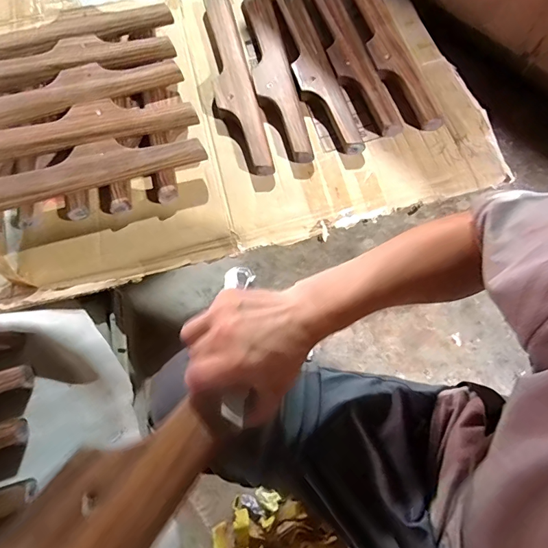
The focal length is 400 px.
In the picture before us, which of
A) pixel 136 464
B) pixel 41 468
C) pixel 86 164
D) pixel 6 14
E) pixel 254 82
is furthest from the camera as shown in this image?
pixel 6 14

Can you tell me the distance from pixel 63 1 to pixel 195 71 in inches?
19.56

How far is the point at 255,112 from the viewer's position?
36.61 inches

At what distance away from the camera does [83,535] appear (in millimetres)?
296

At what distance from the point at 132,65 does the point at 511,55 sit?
1060mm

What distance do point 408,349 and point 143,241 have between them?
0.632 metres

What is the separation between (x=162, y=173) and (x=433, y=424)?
70.4 cm

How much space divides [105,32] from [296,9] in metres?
0.498

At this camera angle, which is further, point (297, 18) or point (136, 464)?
point (297, 18)

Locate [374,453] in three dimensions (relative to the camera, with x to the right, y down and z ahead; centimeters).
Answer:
(11.2, 19.9, 45.8)

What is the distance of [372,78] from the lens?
947 mm

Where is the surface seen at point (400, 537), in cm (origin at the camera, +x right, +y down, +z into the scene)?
(13.6, 28.1, 44.4)

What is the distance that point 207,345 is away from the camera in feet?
1.113

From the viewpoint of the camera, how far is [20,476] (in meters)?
0.728

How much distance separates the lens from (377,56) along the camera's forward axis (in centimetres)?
99.7

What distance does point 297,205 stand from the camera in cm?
86.8

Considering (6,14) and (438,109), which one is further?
(6,14)

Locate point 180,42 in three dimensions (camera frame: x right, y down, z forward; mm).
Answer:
(-254, -629, 1069)

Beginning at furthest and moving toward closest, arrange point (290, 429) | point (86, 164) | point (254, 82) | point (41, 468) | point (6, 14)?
point (6, 14) → point (254, 82) → point (86, 164) → point (41, 468) → point (290, 429)

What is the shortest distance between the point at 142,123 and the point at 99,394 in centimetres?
56.0

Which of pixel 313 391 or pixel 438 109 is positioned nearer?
pixel 313 391

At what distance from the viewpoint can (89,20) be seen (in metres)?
1.000

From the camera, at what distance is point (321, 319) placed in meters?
0.365
